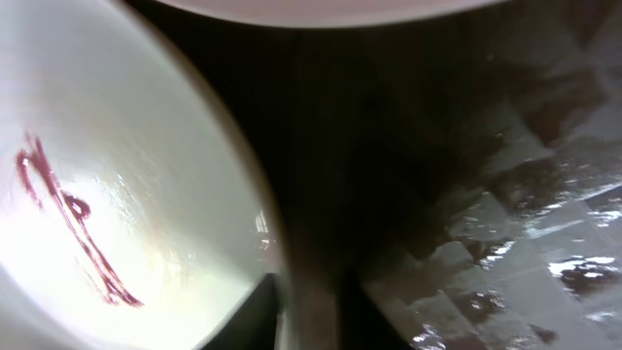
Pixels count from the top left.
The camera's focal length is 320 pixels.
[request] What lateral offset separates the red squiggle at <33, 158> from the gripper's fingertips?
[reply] left 97 millimeters
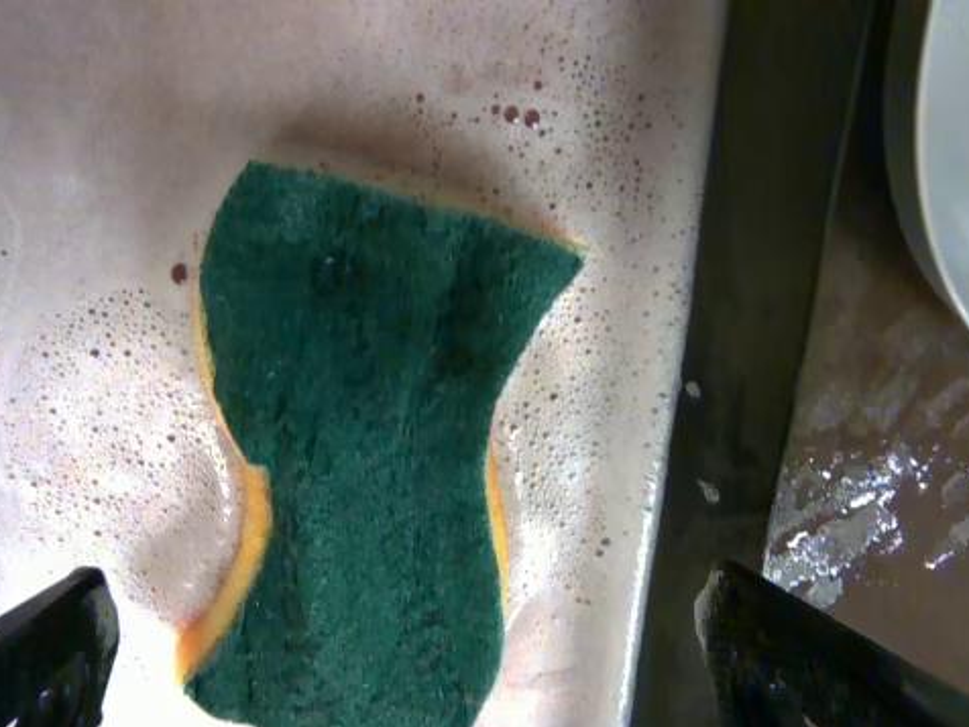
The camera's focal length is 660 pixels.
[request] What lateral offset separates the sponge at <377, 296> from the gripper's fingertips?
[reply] left 5 millimeters
